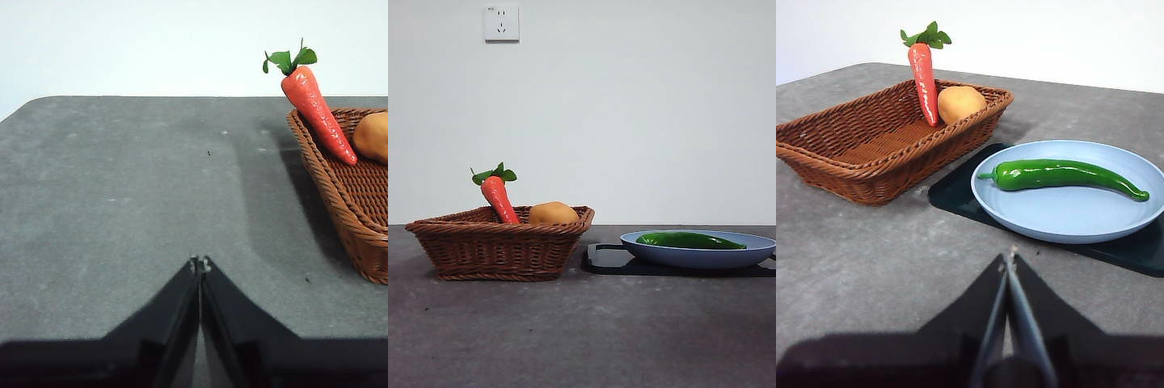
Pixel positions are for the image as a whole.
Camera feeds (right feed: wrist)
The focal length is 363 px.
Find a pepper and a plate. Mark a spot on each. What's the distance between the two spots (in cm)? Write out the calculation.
Pepper: at (1065, 175), depth ≈ 39.1 cm
Plate: at (1065, 214), depth ≈ 36.2 cm
Gap in the image plane ≈ 3.9 cm
Depth gap = 39.1 - 36.2 = 2.9 cm
Distance = sqrt(gap in the image plane^2 + depth gap^2) = sqrt(3.9^2 + 2.9^2) = 4.9 cm
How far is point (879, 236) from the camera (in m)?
0.347
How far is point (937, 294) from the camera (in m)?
0.285
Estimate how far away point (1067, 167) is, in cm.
39.0
